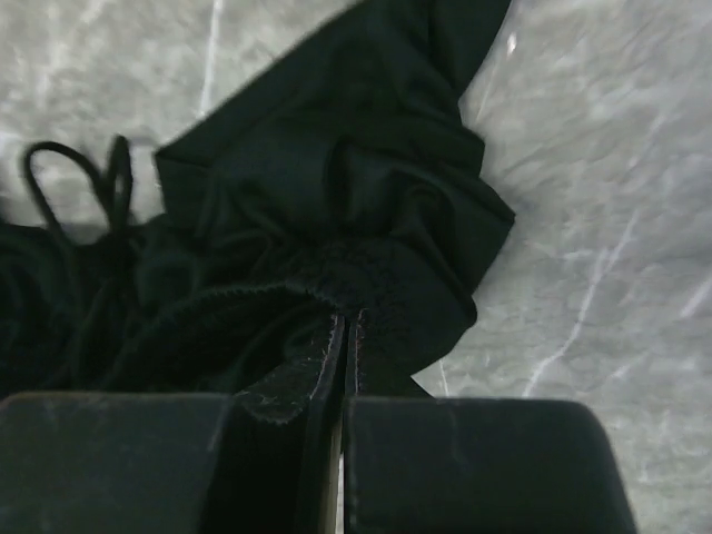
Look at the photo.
[request] What is the depth value of the shorts seen at <334, 189>?
A: 13.4 inches
B: 8.7 inches
[reply] B: 8.7 inches
[request] What is the depth value of point <6, 344>?
A: 15.0 inches
B: 10.2 inches
[reply] B: 10.2 inches
[request] What is the depth value of the bench seen at <623, 223>?
A: 33.4 inches
B: 8.3 inches
C: 16.7 inches
D: 4.2 inches
[reply] B: 8.3 inches
[request] What is the depth value of point <475, 287>?
A: 4.4 inches
B: 12.9 inches
C: 9.0 inches
D: 6.3 inches
[reply] C: 9.0 inches
[request] What is the depth value of point <318, 21>?
A: 2.1 inches
B: 8.8 inches
C: 4.3 inches
D: 1.0 inches
[reply] B: 8.8 inches
[request] What is the depth value of point <493, 361>?
A: 9.5 inches
B: 14.4 inches
[reply] A: 9.5 inches
